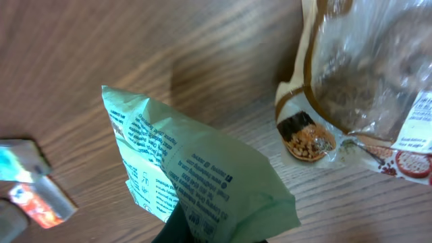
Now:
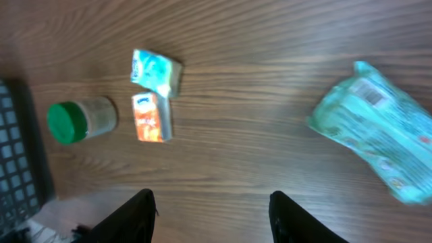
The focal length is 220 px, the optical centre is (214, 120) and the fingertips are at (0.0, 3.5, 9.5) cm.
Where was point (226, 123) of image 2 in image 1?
[106, 175]
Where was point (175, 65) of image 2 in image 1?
[21, 146]
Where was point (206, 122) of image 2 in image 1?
[91, 182]
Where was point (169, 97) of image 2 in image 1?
[42, 176]
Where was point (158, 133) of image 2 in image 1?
[53, 215]
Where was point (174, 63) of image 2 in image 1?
[17, 146]
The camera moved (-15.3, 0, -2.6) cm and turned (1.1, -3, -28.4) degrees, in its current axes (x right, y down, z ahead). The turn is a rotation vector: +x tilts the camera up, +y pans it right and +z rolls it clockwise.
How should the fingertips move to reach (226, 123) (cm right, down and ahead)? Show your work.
Same point in image 1: (106, 175)
Lens distortion: small
Corrected for the turn = (106, 175) rotated by (-1.1, 3, 28.4) degrees = (106, 124)
Disparity in x = 106 − 226 = -120 px
Pixels from centre = 106 − 214 = -108 px
Depth = (focal length × move right − pixels from centre × move ahead) ÷ disparity = (220 × (-15.3) − (-108) × (-2.6)) ÷ (-120) = (-3366 − 280.8) ÷ (-120) = -3646.8 ÷ (-120) = 30.4 cm
Right of the camera = (x − centre x) × depth ÷ focal length = (226 − 214) × 30.4 ÷ 220 = 1.7 cm
Down from the camera = (y − centre y) × depth ÷ focal length = (123 − 120) × 30.4 ÷ 220 = 0.4 cm
From the fingertips = (right, down, depth) − fingertips = (1.7, 0.4, 30.4) − (0.0, 3.5, 9.5) = (1.7, -3.1, 20.9) cm
Is that point where the fingertips would close? no
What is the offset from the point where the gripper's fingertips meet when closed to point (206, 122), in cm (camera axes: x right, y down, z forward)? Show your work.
Same point in image 1: (91, 182)
Lens distortion: small
Corrected for the turn = (91, 182) rotated by (-1.1, 3, 28.4) degrees = (90, 123)
Disparity in x = 90 − 206 = -116 px
Pixels from centre = 90 − 214 = -124 px
Depth = (focal length × move right − pixels from centre × move ahead) ÷ disparity = (220 × (-15.3) − (-124) × (-2.6)) ÷ (-116) = (-3366 − 322.4) ÷ (-116) = -3688.4 ÷ (-116) = 31.8 cm
Right of the camera = (x − centre x) × depth ÷ focal length = (206 − 214) × 31.8 ÷ 220 = -1.2 cm
Down from the camera = (y − centre y) × depth ÷ focal length = (122 − 120) × 31.8 ÷ 220 = 0.3 cm
From the fingertips = (right, down, depth) − fingertips = (-1.2, 0.3, 31.8) − (0.0, 3.5, 9.5) = (-1.2, -3.2, 22.3) cm
Is that point where the fingertips would close? no
